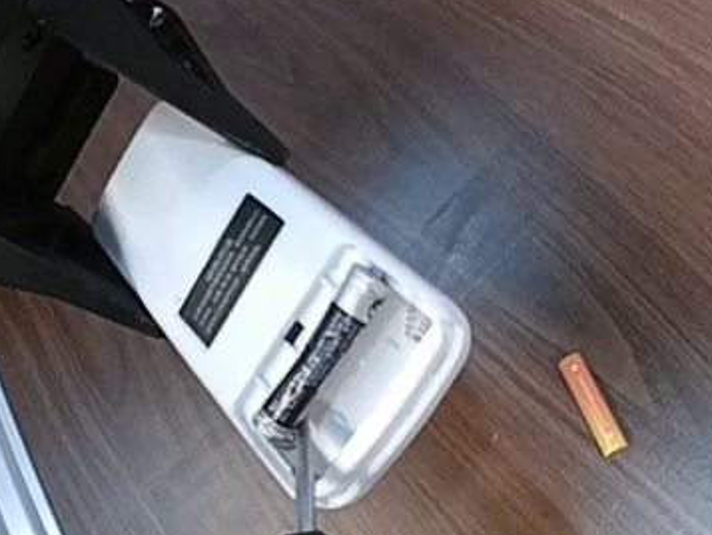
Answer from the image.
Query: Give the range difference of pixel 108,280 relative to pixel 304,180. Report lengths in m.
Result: -0.175 m
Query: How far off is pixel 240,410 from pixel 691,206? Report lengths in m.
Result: 0.221 m
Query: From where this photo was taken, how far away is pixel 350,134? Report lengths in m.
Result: 0.360 m
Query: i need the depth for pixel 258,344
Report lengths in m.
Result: 0.152 m
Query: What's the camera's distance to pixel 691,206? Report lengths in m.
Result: 0.273 m
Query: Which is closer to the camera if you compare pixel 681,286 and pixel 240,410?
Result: Pixel 240,410
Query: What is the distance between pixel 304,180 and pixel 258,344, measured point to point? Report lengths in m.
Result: 0.217 m
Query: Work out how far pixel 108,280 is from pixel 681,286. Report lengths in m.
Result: 0.221 m
